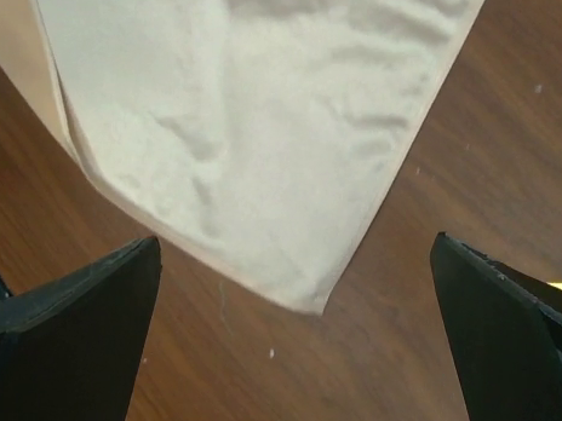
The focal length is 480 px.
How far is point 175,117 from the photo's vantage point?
397mm

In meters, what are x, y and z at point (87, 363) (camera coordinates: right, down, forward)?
(-0.039, 0.031, 0.100)

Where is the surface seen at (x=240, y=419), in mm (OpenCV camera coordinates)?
(-31, 161, 376)

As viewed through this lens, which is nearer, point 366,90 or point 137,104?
point 366,90

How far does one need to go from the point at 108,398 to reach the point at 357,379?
0.269 metres

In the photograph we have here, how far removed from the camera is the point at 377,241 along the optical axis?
13.59 inches

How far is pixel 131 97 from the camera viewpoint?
0.411 metres

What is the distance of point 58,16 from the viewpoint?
17.17 inches

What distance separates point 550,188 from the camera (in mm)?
310

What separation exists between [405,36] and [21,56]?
35.3 centimetres

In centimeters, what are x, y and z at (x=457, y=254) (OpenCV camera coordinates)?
(4.7, 1.2, 12.6)

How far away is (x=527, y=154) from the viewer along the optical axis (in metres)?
0.315

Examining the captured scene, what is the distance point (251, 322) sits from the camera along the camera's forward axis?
37.4 cm

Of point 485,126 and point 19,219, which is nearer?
point 485,126

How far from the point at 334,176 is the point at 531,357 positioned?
27.5 centimetres

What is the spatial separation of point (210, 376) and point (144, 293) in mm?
273

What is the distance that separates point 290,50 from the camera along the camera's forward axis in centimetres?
36.8

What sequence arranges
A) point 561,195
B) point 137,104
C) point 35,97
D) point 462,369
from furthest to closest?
point 35,97
point 137,104
point 561,195
point 462,369

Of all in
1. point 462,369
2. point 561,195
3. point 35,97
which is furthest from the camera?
point 35,97

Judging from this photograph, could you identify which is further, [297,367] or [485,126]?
[297,367]

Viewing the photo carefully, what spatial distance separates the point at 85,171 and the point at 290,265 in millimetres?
203

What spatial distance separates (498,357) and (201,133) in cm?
32.4

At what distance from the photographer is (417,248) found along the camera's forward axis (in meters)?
0.336
